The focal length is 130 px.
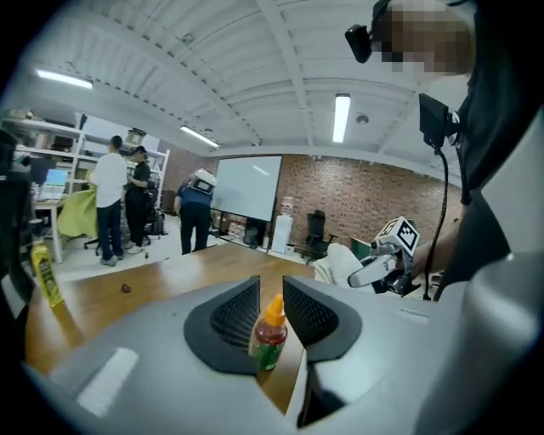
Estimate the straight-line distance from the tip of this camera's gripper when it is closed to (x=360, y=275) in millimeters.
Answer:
192

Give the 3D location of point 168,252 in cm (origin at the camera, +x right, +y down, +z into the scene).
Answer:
(-181.3, 67.5, 184.9)

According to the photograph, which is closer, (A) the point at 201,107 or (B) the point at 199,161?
(A) the point at 201,107

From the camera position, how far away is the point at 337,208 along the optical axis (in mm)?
2874

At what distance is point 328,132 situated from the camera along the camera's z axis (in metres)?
2.604

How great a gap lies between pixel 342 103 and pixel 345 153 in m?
1.821

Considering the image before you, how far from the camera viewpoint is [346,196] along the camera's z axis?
9.200 feet

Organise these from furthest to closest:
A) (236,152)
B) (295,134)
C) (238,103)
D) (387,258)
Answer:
(236,152), (295,134), (238,103), (387,258)

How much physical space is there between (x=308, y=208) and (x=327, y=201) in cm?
48.5

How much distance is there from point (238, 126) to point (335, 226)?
3345 millimetres

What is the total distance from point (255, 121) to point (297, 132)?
109.8 centimetres

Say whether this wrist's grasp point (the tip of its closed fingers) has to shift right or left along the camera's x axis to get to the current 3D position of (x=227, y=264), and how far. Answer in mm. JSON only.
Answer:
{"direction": "left", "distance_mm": 217}

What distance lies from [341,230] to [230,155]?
4.026 meters

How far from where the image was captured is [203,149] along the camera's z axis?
13.350 feet

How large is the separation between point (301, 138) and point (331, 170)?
1.216 meters

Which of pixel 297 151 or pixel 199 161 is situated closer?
pixel 297 151

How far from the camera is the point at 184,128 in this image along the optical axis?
223.2 cm

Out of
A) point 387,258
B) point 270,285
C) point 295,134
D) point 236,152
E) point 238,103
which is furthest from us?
point 236,152

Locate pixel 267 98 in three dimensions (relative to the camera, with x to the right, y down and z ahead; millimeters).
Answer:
(-86, -2136, 1893)

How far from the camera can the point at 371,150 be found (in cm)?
255.5

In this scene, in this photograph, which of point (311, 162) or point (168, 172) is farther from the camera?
point (168, 172)

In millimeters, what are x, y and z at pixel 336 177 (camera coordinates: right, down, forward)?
(1567, -893, 2884)

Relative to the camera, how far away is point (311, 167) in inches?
121.72

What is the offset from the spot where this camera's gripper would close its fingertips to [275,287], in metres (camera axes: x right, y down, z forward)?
(0.007, 0.226, 0.340)

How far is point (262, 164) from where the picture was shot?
5.708 ft

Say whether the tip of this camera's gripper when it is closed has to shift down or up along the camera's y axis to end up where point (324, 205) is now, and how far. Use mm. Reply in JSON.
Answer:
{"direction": "up", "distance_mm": 280}

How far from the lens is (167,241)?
2241 mm
